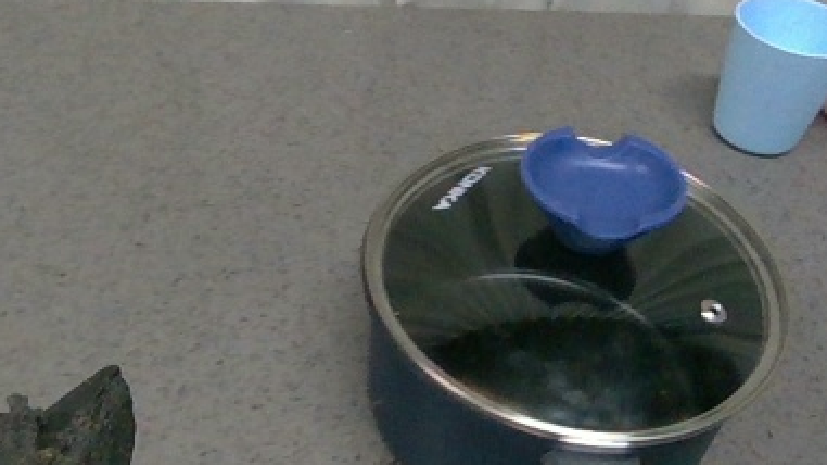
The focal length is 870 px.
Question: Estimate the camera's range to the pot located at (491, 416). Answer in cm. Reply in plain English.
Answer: That's 29.6 cm.

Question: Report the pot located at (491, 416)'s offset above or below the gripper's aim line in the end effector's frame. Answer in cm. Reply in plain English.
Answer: It's 13.2 cm down in the gripper's frame.

